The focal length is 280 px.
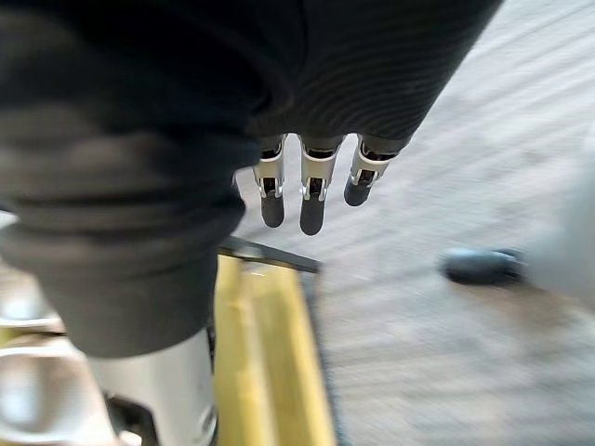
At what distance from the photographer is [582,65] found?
18.68 inches

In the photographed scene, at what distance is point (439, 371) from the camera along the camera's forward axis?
0.517 metres

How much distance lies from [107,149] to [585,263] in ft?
1.460

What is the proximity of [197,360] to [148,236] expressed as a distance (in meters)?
0.032

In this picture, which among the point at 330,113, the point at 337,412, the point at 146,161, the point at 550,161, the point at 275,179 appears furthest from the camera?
the point at 337,412

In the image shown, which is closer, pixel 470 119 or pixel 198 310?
pixel 198 310

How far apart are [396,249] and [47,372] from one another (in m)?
0.570

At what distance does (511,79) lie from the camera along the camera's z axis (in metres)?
0.532

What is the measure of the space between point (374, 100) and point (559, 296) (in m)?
0.586

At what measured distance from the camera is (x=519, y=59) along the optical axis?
1.740ft

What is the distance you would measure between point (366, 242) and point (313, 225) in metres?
0.481

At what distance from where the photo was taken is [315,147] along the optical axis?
0.110 meters

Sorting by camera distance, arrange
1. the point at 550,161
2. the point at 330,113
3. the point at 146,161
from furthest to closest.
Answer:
the point at 550,161
the point at 330,113
the point at 146,161

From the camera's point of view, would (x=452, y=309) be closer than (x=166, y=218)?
No

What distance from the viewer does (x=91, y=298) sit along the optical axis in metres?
0.048

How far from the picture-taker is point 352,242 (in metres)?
0.642

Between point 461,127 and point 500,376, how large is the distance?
467mm

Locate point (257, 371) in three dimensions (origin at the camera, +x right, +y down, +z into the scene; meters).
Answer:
(-0.045, 0.196, 0.395)

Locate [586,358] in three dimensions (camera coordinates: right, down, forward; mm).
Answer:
(461, 196, 422)

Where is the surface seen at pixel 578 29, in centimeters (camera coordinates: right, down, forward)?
(52.4, -36.9, 48.3)

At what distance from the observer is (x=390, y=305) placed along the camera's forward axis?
1.896ft

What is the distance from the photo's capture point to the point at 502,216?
50.6 cm

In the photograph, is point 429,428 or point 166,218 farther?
point 429,428
